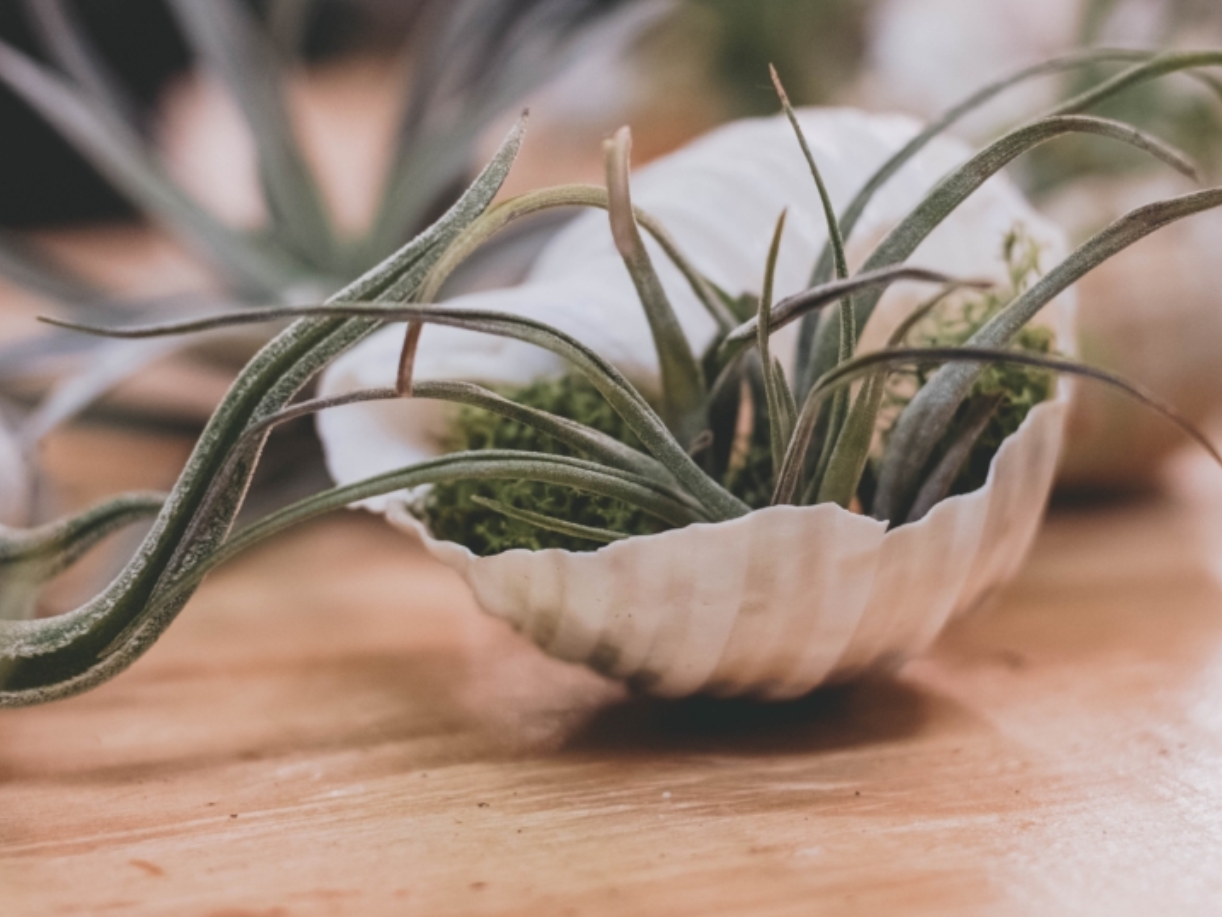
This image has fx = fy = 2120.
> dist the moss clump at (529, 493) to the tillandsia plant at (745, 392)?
about 1.2 inches
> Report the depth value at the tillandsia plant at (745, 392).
about 10.8 inches
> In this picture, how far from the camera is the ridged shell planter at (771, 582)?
about 9.9 inches
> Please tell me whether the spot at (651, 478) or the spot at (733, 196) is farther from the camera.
the spot at (733, 196)
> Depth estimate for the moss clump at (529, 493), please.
about 10.4 inches
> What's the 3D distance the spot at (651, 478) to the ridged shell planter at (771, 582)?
about 0.7 inches
